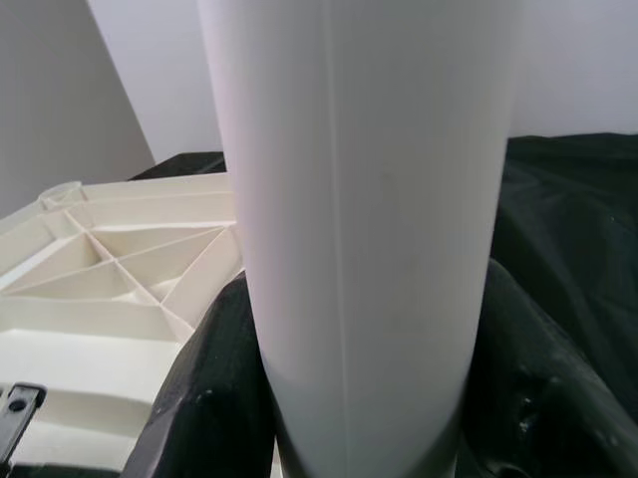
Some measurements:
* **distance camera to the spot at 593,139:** 15 inches
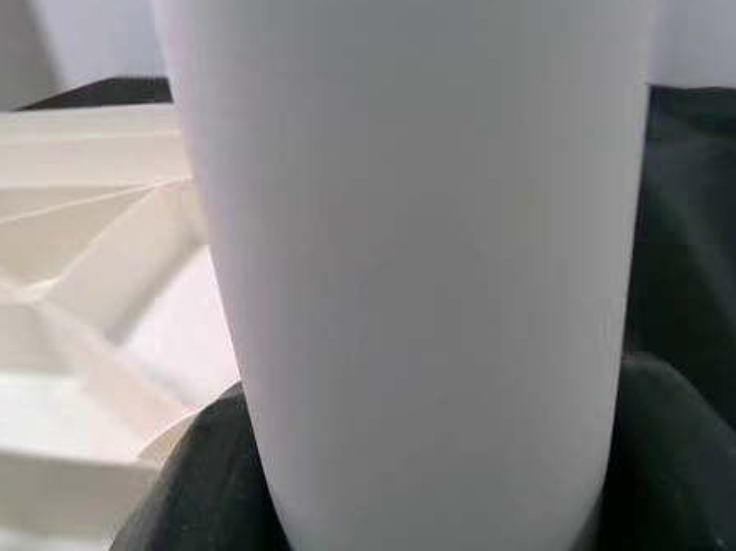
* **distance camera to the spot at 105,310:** 10 inches
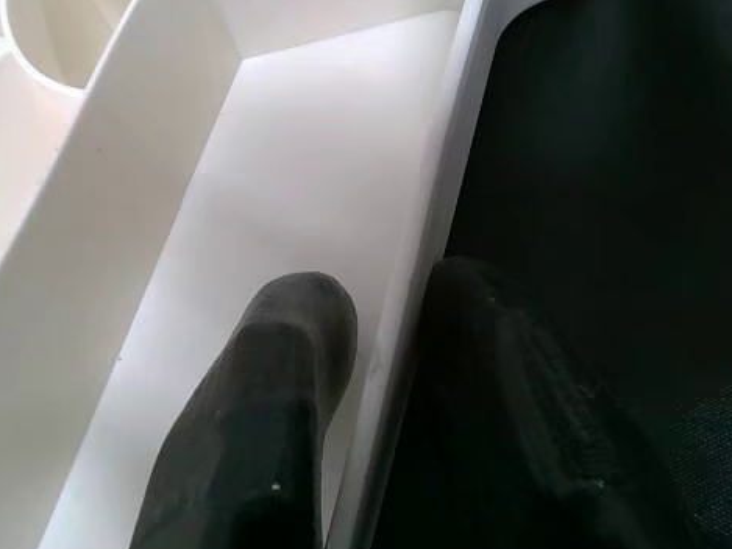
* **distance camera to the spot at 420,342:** 4 inches
